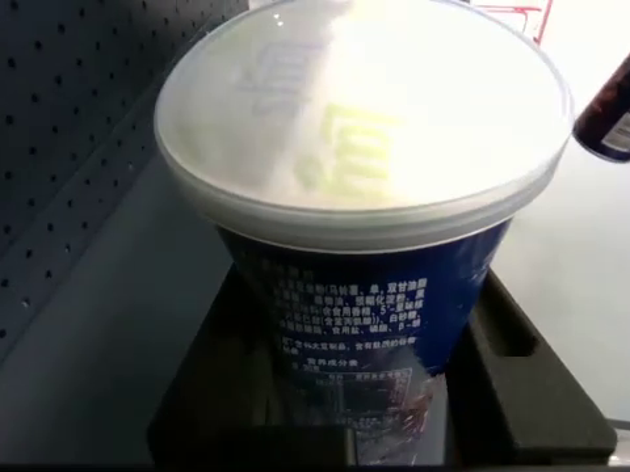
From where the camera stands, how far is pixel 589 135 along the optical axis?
16.48 inches

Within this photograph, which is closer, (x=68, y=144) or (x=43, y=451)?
(x=43, y=451)

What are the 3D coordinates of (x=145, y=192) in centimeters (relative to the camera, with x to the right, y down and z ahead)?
(-15.8, -4.1, 40.1)

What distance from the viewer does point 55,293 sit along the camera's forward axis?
0.33 m

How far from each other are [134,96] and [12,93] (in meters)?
0.13

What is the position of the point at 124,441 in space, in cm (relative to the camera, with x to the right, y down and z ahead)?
(-11.2, 12.1, 25.0)

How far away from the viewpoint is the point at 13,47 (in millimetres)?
286

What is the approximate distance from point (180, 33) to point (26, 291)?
1.024 feet

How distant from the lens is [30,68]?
0.984ft

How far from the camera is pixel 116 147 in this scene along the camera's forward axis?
38.6cm

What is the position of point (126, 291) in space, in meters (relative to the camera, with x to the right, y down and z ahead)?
(-0.142, 0.042, 0.324)

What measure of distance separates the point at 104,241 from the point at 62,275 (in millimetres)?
44

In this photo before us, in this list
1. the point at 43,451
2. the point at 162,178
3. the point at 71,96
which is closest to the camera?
the point at 43,451

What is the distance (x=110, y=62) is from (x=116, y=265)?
177mm

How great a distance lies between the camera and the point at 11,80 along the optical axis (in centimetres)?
28.7

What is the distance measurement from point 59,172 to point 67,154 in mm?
17

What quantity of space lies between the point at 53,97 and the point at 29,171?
0.06 m

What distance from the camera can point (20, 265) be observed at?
11.79 inches

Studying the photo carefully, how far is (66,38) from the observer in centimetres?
32.5

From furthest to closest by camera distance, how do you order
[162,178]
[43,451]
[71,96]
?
1. [162,178]
2. [71,96]
3. [43,451]

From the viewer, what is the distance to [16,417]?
10.49 inches

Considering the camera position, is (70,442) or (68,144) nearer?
(70,442)

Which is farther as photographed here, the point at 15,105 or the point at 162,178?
the point at 162,178
